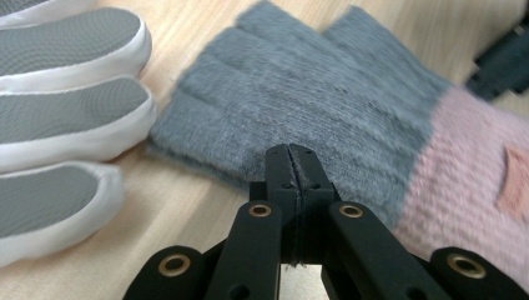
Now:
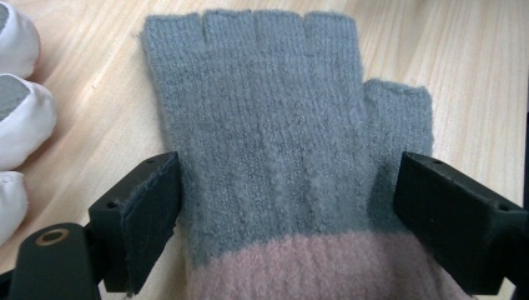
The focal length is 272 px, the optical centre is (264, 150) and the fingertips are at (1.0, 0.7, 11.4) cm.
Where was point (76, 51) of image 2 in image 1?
[157, 47]
